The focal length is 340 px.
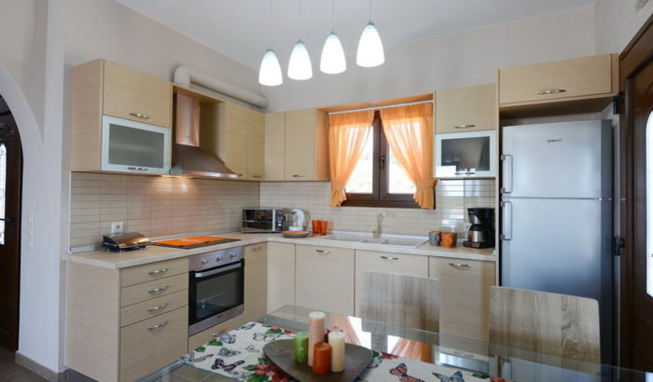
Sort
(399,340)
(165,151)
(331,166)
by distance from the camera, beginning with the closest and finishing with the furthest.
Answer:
1. (399,340)
2. (165,151)
3. (331,166)

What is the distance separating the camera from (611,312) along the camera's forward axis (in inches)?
79.5

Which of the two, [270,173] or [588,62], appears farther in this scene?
[270,173]

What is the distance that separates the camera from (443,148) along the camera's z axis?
2738 millimetres

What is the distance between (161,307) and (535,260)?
2.49 metres

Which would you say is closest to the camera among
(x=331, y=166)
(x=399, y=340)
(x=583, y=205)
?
(x=399, y=340)

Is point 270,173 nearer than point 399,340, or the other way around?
point 399,340

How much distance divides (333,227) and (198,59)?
2175 millimetres

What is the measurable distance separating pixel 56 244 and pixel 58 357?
0.75m

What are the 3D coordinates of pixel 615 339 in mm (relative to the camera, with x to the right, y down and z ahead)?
(1728, 891, 2006)

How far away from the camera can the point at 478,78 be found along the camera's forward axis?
117 inches

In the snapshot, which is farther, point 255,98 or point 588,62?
point 255,98

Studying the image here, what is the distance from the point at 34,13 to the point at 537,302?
3402mm

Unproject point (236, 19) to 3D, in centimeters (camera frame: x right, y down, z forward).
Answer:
(-77, -147, 286)

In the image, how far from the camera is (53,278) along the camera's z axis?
2242mm

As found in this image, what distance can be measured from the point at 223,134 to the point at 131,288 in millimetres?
1586

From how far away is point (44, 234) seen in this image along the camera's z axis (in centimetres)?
231

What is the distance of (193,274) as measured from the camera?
2.50 m

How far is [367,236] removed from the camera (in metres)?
3.42

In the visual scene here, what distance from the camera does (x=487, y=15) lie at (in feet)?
9.02

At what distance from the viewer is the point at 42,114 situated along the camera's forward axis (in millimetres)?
2266

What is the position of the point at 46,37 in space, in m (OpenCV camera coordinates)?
(-1.90, -1.04, 2.27)

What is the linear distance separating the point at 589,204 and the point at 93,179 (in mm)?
3294
